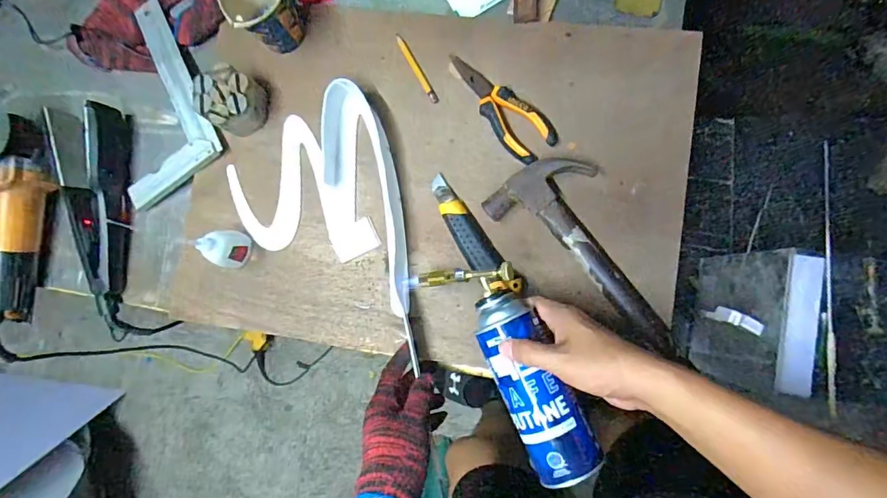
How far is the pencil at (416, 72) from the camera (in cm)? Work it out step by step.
Edge pixels: (396, 34), (436, 103)
True size across the view: about 9.7 cm
Apparent size = sqrt((436 - 396)^2 + (103 - 34)^2) = 80 px
Focal length: about 470 px
Distance from the camera = focal length * true size / apparent size = 470 * 9.7 / 80 = 57.0 cm
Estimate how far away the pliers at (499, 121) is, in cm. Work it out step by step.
Edge pixels: (449, 55), (536, 159)
True size across the view: about 15.9 cm
Apparent size = sqrt((536 - 449)^2 + (159 - 55)^2) = 136 px
Distance from the camera = focal length * true size / apparent size = 470 * 15.9 / 136 = 54.9 cm
